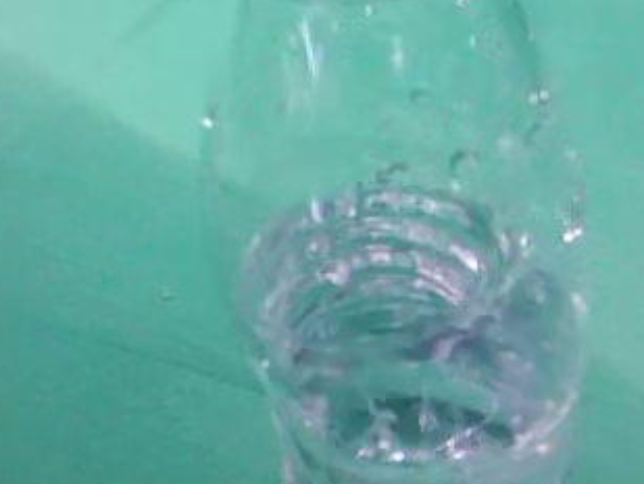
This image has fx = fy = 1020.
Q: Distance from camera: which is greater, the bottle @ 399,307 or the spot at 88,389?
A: The spot at 88,389 is more distant.
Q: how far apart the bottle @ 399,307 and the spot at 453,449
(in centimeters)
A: It's about 2.6 cm.
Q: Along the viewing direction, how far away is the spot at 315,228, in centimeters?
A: Somewhere near 13.4 cm.
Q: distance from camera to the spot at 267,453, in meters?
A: The camera is 0.258 m from the spot at 267,453.
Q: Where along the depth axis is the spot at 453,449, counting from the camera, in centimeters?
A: The camera is 14.8 cm from the spot at 453,449.
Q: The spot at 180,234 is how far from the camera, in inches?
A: 12.6 in, roughly.
